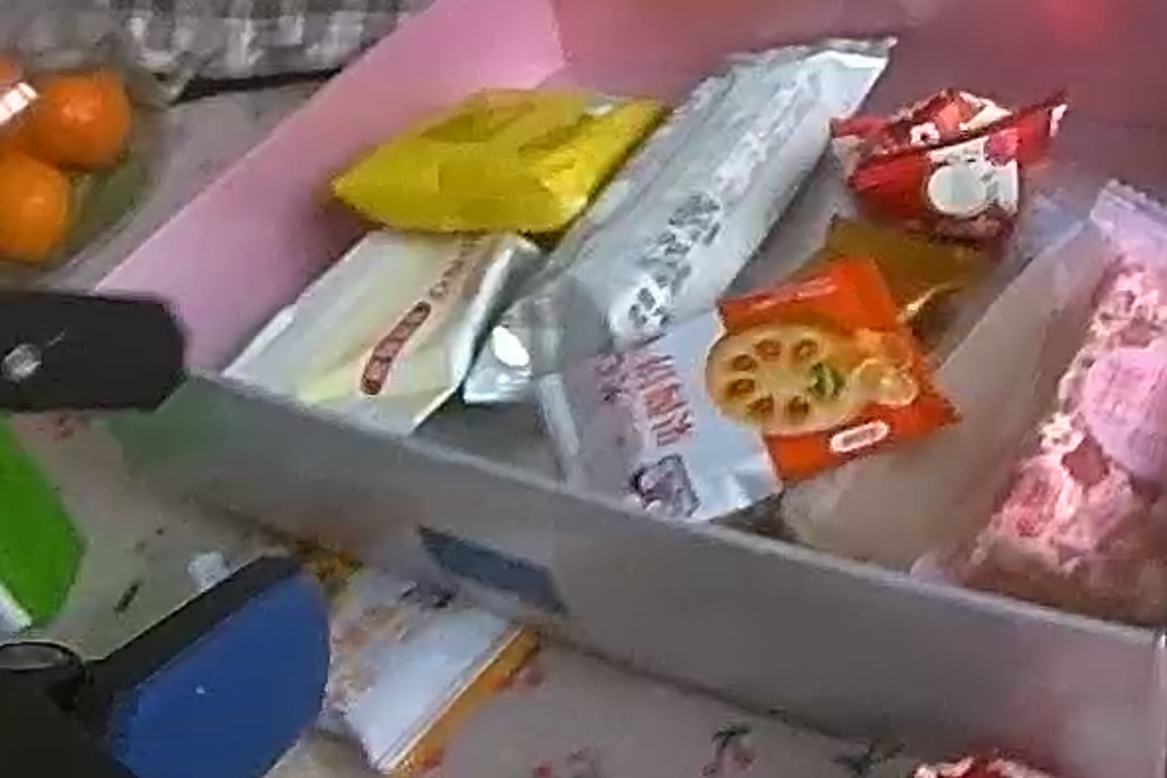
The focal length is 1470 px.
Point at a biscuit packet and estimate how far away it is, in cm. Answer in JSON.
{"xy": [771, 403], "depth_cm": 27.1}
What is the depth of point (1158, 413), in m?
0.243
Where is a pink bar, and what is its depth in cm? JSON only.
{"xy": [1138, 409], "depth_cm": 24.2}
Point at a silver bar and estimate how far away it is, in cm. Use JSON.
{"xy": [700, 212], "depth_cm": 33.1}
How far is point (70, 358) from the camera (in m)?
0.203
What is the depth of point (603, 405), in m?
0.283
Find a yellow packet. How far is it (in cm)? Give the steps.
Position in the image: (502, 158)
Opposite edges: (346, 165), (622, 165)
Size in the image = 622 - 346 = 276 px
Real size ≈ 6.8 cm
Depth = focal length * real size / size in the image = 1470 * 6.8 / 276 = 36.2 cm
